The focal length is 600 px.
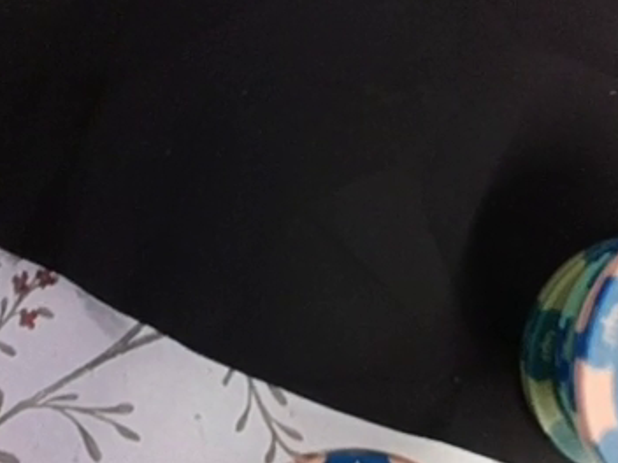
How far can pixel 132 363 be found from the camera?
0.318 feet

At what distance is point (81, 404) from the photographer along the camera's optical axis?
98 millimetres

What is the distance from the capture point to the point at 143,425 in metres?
0.10

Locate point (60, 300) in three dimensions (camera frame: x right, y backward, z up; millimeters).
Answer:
(-43, -98, -12)

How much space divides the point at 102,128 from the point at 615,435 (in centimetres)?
8.8

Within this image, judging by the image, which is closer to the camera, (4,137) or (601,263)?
(601,263)

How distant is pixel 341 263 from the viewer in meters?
0.09

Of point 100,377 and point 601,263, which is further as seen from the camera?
point 100,377

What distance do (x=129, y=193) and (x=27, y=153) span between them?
0.02 m

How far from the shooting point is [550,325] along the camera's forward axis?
0.08 m

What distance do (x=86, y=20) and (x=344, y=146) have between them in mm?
50

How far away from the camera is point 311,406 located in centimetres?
9.4

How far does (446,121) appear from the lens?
0.09 meters

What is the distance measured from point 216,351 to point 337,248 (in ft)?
0.08

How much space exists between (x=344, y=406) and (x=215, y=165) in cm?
4.3

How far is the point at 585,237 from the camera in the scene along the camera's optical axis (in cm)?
8.8

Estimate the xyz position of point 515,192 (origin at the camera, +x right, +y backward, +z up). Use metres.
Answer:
(0.032, -0.089, 0.006)

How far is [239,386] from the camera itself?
0.10m

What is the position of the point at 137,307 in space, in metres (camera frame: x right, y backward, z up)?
(-0.028, -0.095, -0.012)
